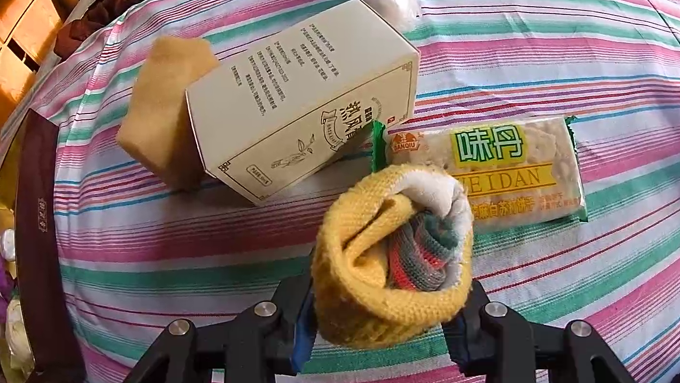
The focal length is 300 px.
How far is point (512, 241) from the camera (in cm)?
13.2
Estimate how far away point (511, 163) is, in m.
0.126
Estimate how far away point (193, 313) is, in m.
0.124
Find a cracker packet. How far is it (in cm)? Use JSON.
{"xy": [515, 168], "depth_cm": 12.6}
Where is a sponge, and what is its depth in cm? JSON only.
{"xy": [156, 131], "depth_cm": 10.7}
